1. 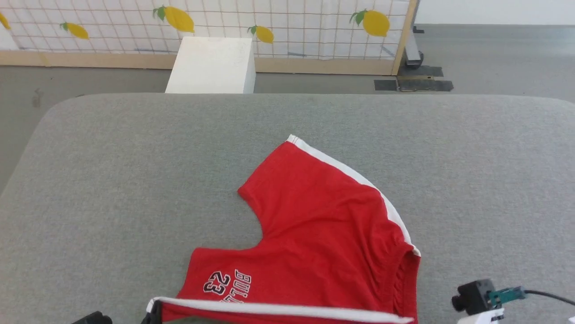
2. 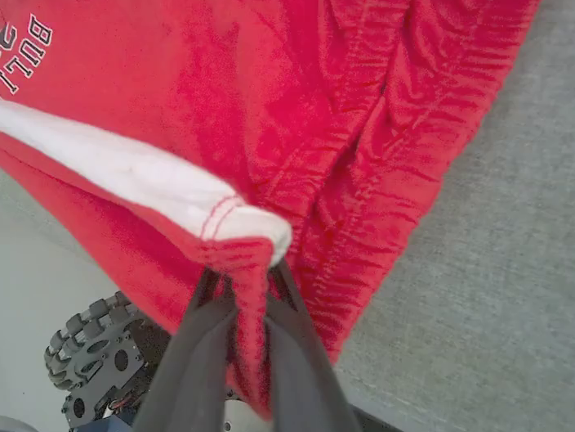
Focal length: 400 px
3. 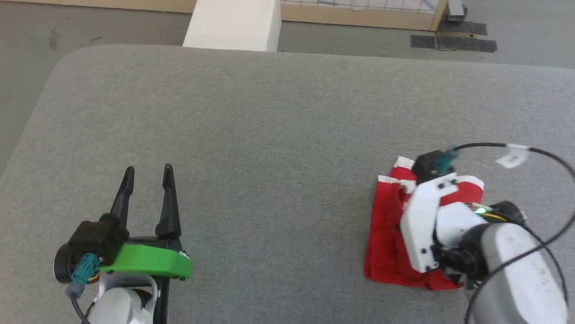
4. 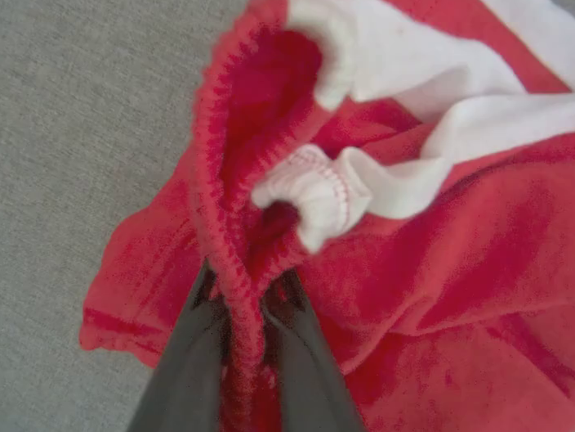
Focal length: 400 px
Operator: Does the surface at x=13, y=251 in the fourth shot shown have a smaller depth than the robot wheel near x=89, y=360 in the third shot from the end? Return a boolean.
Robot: true
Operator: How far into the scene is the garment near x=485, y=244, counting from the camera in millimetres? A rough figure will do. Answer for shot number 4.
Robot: 135 mm
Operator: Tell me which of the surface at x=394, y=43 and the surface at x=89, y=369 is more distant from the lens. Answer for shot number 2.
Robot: the surface at x=89, y=369
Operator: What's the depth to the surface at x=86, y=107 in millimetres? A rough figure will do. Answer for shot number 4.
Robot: 141 mm
